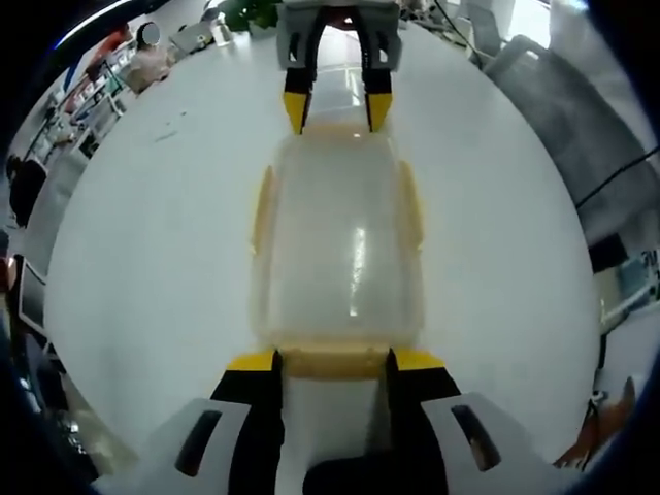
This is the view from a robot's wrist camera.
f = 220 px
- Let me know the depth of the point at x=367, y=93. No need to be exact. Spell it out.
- Fourteen centimetres
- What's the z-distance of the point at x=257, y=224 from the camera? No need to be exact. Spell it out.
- Sixteen centimetres
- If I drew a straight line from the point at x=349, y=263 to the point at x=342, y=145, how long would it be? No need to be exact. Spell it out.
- Eleven centimetres
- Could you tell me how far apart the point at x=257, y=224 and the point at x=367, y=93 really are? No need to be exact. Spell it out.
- Fourteen centimetres
